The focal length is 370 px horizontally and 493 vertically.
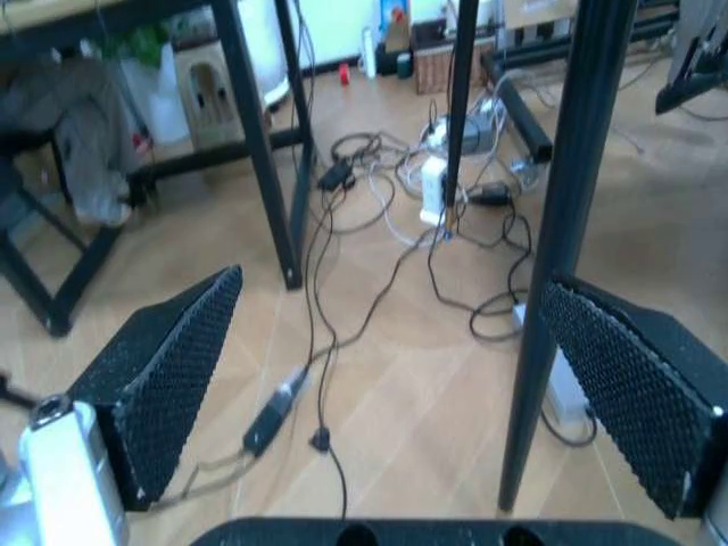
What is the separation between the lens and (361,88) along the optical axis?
2.302 m

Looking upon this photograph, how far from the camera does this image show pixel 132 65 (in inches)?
81.13

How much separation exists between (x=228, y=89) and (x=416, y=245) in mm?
1176

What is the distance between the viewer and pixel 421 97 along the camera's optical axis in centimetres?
205.2

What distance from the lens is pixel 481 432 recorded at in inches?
32.72

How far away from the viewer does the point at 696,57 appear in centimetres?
111.2

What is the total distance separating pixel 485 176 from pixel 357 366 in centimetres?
82.4

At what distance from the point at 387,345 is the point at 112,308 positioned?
1.064m

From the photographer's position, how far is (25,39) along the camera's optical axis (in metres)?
0.858

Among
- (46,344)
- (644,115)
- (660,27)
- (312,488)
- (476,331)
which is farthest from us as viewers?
(660,27)

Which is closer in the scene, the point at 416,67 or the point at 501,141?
the point at 501,141

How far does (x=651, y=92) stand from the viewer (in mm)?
1638

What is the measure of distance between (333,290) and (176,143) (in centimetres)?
157.5

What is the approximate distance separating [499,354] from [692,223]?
719mm

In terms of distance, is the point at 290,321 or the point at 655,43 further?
the point at 655,43

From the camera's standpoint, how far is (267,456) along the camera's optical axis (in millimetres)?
888

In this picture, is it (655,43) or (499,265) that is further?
(655,43)

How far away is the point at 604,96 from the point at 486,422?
0.637 m

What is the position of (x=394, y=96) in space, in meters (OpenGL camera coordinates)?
(0.188, 0.773, -2.124)

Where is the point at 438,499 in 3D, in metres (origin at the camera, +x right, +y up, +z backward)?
(0.160, -0.351, -0.760)

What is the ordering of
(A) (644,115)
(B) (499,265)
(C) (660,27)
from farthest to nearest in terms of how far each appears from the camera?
(C) (660,27) > (A) (644,115) > (B) (499,265)

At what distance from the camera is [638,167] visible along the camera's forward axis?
132.2cm

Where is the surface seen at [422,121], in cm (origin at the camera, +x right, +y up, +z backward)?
(30.9, 58.2, -186.1)
